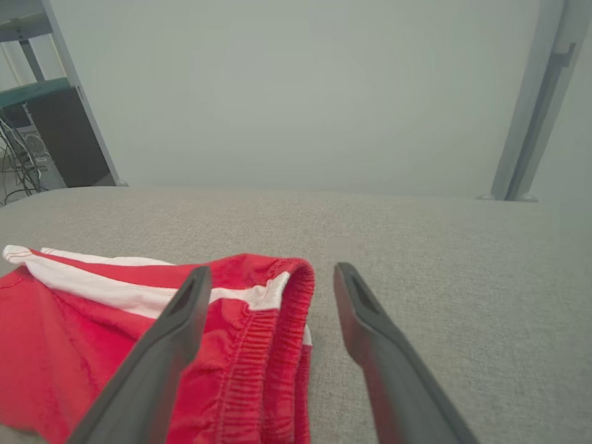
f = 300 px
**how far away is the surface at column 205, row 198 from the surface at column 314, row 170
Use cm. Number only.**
30.7

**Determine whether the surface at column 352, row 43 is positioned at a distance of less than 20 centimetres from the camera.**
no

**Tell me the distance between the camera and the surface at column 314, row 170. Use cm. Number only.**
67.2

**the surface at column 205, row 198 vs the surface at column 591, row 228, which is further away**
surface at column 205, row 198

